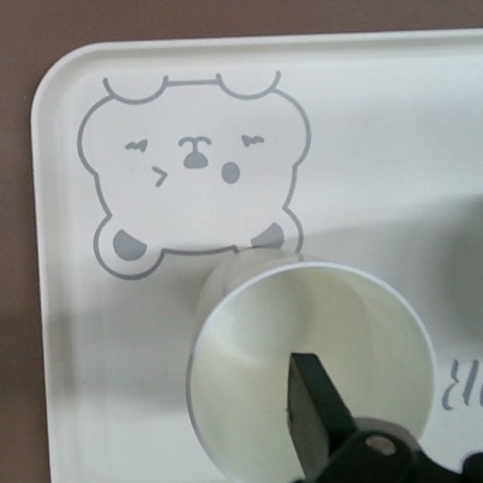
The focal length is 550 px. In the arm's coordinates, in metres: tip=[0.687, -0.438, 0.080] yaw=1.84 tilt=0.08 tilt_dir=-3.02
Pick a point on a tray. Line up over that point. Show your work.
Tray: at (397, 156)
Where the gripper would land: (136, 311)
Error right in the picture ~ 0.119 m
Error up in the picture ~ 0.069 m
Picture right, in the arm's axes = (cos(yaw), sin(yaw)) = (cos(1.84), sin(1.84)) = (-0.266, 0.964)
Picture up, in the arm's axes = (-sin(yaw), cos(yaw)) = (-0.964, -0.266)
Move = error right * picture right + error up * picture up = 0.119 * (-0.266, 0.964) + 0.069 * (-0.964, -0.266) = (-0.098, 0.096) m
Goal = tip + move = (0.687, -0.438) + (-0.098, 0.096) = (0.589, -0.342) m
Distance to move = sqrt((-0.098)**2 + 0.096**2) = 0.137 m
Lined up before moving (within 0.02 m)? 0.137 >= 0.02, so no
